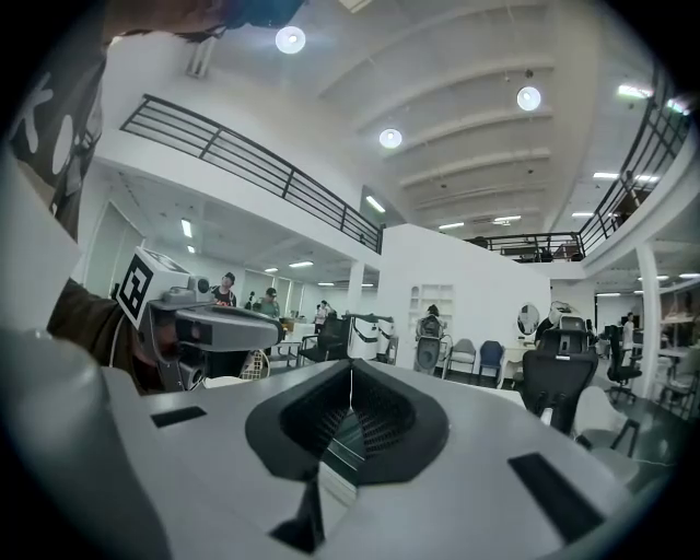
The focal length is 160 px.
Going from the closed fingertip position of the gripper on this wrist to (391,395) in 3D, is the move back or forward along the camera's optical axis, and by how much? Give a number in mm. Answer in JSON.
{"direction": "back", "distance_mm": 33}

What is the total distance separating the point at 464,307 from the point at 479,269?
82.0 centimetres

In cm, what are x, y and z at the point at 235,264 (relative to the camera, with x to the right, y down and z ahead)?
(-405.1, -49.1, 507.7)

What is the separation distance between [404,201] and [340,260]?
3021 millimetres

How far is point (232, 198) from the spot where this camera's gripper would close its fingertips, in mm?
2546

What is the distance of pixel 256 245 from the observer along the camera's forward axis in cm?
361.0

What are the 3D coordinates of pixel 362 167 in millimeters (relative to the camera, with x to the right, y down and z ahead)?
(294, -2965, 3951)

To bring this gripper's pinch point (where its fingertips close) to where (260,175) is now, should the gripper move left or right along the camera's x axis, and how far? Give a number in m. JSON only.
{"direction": "left", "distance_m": 1.370}

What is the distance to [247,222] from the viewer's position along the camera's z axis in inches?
103.39

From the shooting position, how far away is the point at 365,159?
12.941 ft

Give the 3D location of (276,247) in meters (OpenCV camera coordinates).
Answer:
(-1.796, -0.726, 3.699)

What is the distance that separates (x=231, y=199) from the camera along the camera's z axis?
1772 mm

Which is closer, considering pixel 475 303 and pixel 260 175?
pixel 260 175

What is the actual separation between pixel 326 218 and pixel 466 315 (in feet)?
11.113

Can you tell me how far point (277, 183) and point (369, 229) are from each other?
243.6 centimetres

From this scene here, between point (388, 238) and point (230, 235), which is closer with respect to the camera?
point (230, 235)

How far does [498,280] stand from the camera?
8.321ft

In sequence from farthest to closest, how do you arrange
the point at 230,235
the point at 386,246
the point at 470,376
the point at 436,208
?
the point at 436,208 → the point at 386,246 → the point at 230,235 → the point at 470,376

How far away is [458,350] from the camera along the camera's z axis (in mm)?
2660

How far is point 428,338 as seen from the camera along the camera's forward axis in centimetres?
203.1

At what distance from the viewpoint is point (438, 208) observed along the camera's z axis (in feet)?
17.778

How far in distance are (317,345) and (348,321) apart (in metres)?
0.728

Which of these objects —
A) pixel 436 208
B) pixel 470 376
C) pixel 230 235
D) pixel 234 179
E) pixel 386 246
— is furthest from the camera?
pixel 436 208

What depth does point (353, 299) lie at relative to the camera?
151.03 inches

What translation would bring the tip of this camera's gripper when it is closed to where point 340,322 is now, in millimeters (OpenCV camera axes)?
(-196, 766, 2903)

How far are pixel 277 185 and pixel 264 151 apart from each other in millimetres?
609

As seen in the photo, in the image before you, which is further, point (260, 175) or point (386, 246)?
point (386, 246)
